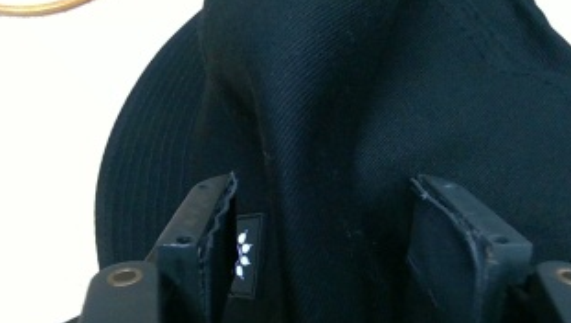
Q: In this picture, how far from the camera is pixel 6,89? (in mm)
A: 231 mm
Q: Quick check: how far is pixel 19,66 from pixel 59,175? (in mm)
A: 69 mm
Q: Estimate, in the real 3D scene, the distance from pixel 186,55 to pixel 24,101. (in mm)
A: 96 mm
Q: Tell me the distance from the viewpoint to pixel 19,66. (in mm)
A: 234 mm
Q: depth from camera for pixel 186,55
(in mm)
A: 230 mm
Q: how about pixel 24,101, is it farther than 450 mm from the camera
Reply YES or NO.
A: NO
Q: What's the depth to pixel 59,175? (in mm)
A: 223 mm
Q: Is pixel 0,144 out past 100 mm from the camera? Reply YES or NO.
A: YES
